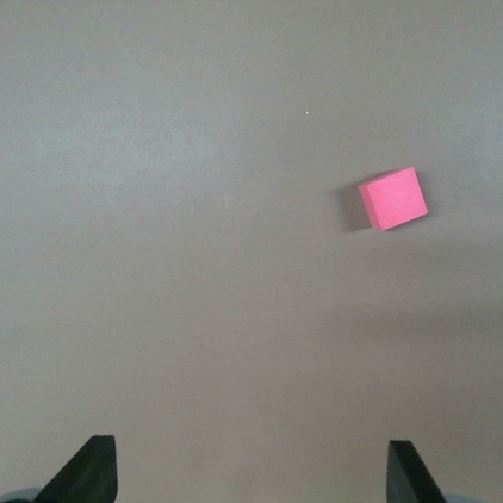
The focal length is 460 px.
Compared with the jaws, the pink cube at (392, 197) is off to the right.
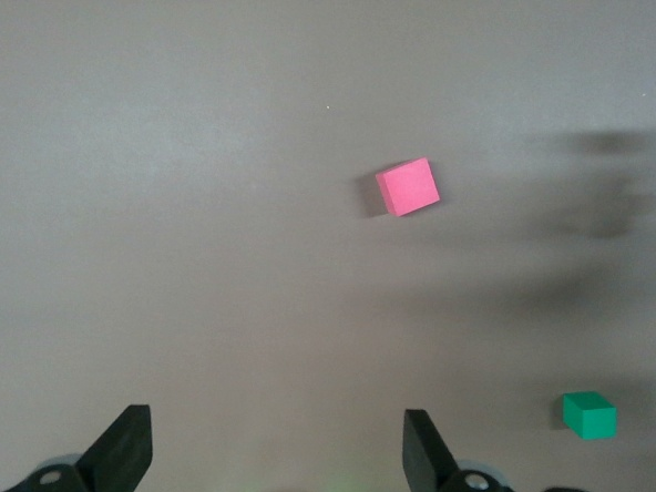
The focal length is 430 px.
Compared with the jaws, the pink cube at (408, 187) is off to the right.
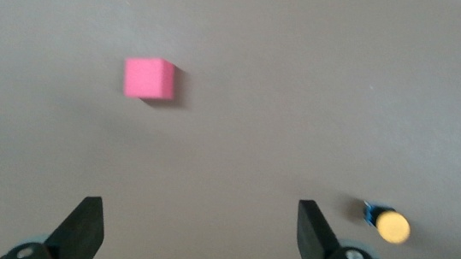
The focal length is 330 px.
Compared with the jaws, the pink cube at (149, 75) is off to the left.
